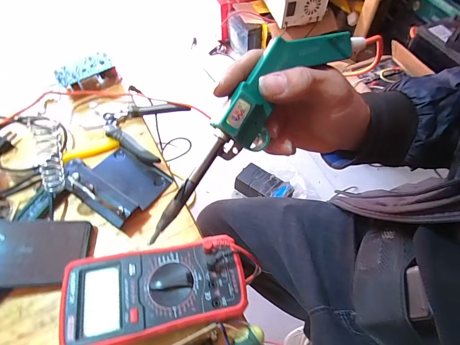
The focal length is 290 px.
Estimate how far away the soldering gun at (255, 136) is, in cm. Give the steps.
Edges: (350, 33), (149, 242)
Actual size ≈ 21.9 cm
Apparent size = sqrt((350 - 149)^2 + (242 - 33)^2) = 290 px
Depth = focal length * actual size / apparent size = 290 * 21.9 / 290 = 21.9 cm
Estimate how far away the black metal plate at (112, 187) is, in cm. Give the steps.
Edges: (76, 159), (143, 210)
Actual size ≈ 11.9 cm
Apparent size = sqrt((143 - 76)^2 + (210 - 159)^2) = 84 px
Depth = focal length * actual size / apparent size = 290 * 11.9 / 84 = 41.1 cm
